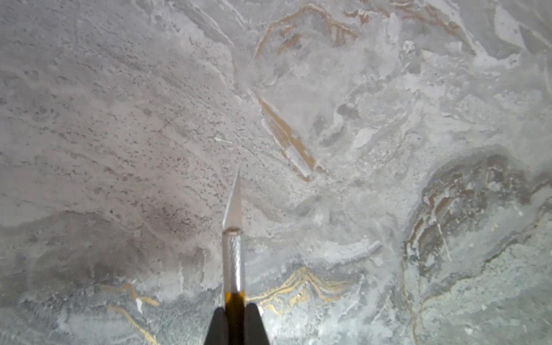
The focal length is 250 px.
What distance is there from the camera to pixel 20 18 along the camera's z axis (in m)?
0.096

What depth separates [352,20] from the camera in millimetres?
160

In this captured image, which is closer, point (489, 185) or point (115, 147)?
point (115, 147)

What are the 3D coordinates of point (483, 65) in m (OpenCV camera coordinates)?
(0.139, -0.069, 0.199)

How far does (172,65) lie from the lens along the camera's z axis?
12.1 cm

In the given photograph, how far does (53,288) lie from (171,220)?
0.198 feet

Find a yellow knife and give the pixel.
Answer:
(232, 258)

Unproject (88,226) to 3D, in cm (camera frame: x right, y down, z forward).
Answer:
(-8.9, 2.4, 10.7)

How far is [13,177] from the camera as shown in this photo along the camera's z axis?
0.095 meters

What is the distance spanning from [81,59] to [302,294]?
16.3 centimetres

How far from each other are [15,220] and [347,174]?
0.171 metres

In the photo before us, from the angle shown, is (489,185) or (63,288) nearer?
(63,288)

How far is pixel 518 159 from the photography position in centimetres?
21.3

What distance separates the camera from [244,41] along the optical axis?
135 millimetres

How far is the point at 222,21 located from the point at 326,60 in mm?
63

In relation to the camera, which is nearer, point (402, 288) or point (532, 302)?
point (402, 288)

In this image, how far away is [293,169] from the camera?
0.147 m

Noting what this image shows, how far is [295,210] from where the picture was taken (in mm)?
147
